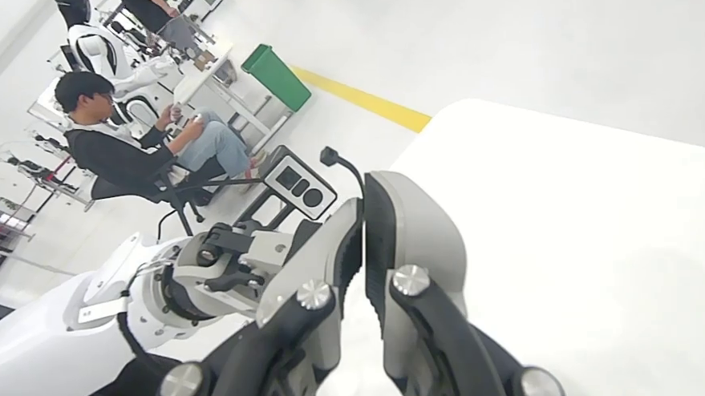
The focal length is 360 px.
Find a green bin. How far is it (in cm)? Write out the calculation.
Pixel: (261, 64)
Edges: (251, 53), (306, 100)
Size in pixels = √((306 − 251)² + (100 − 53)²) = 72 px
Actual size ≈ 50.3 cm
Depth = focal length × actual size / size in pixels = 360 × 50.3 / 72 = 251.5 cm
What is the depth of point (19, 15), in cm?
471.5
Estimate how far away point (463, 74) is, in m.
1.716
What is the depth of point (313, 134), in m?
2.363
